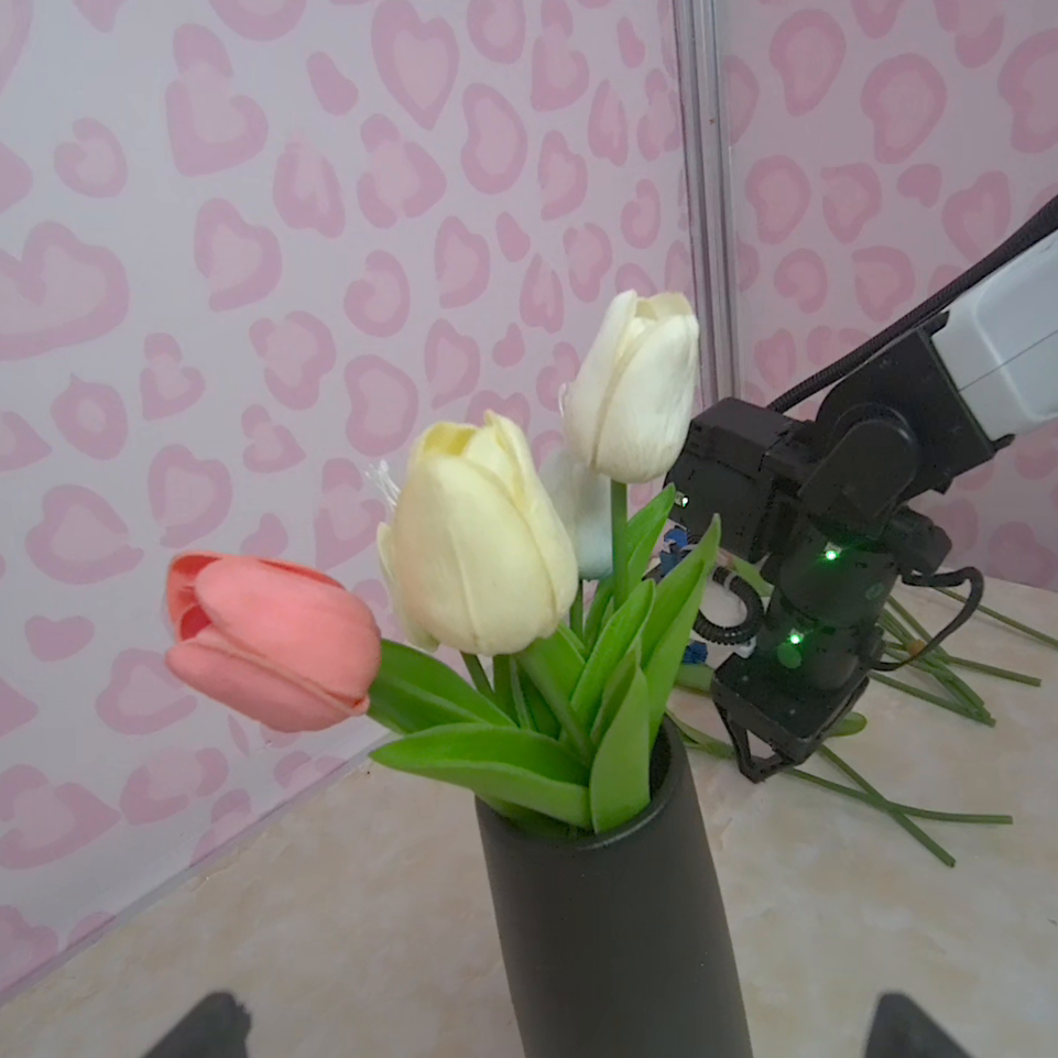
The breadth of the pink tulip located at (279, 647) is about 42 mm.
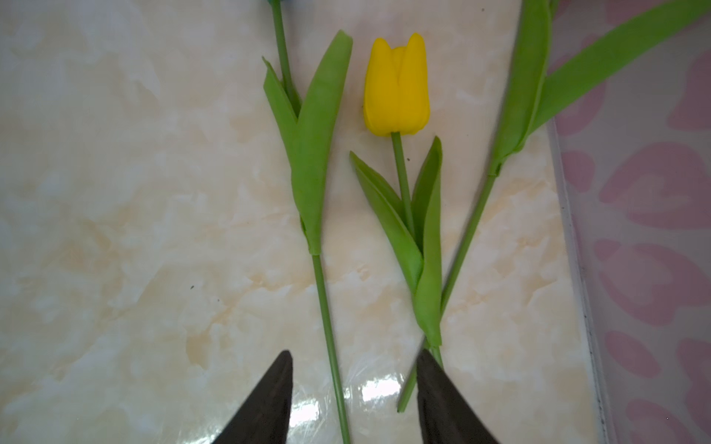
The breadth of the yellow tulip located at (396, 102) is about 29 mm.
